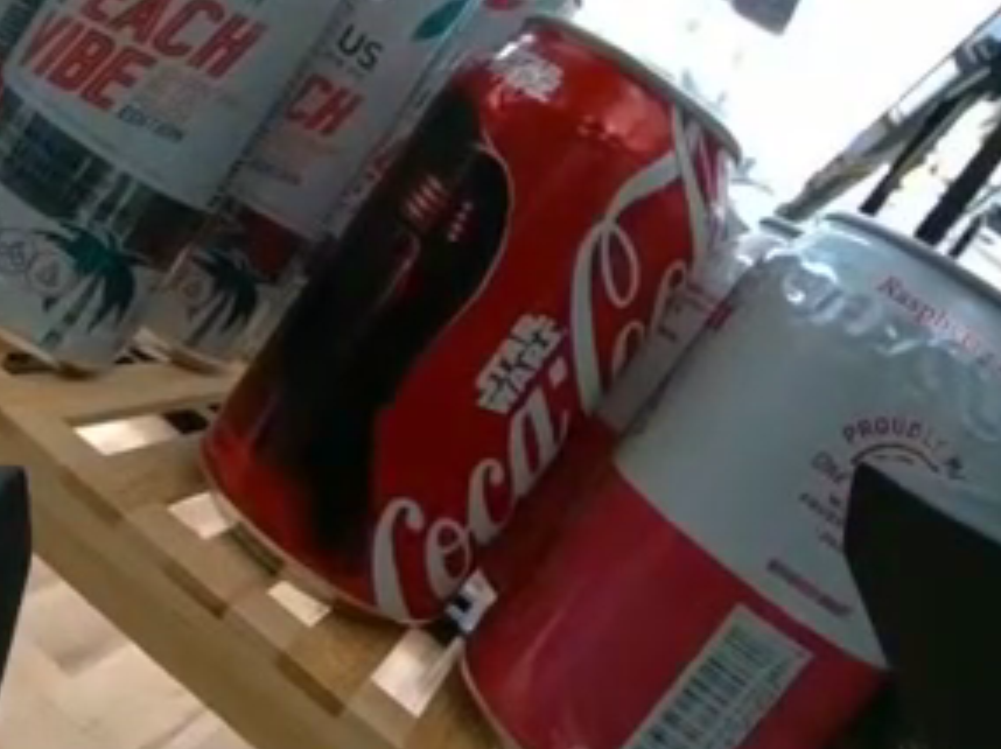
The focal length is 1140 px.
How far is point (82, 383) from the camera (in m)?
0.265
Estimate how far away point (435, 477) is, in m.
0.222
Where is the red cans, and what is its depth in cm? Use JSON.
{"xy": [551, 383], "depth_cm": 22.3}
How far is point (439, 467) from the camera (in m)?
0.222
